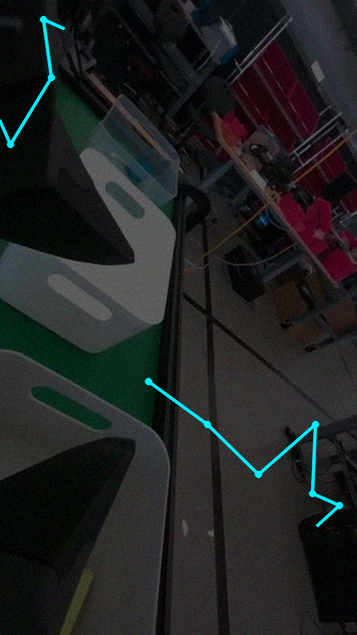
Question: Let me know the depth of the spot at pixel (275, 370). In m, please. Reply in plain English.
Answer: Seen from the camera, the spot at pixel (275, 370) lies at a depth of 2.8 m.

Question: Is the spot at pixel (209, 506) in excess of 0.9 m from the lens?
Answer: Yes.

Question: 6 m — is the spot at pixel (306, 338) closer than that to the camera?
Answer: Yes.

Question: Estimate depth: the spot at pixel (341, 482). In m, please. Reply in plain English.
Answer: The estimated depth of the spot at pixel (341, 482) from the camera is 2.6 m.

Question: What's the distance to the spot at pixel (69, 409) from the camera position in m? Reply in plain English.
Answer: The image puts the spot at pixel (69, 409) at a depth of 0.3 m.

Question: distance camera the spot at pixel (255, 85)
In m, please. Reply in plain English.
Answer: Along the camera's viewing axis, the spot at pixel (255, 85) is 3.5 m out.

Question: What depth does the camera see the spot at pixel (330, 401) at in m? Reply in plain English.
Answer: The image puts the spot at pixel (330, 401) at a depth of 3.5 m.

